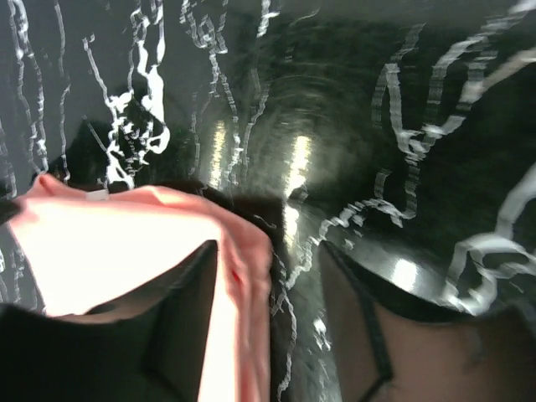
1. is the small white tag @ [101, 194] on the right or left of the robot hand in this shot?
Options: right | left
left
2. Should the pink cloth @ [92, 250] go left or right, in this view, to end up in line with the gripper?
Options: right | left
right
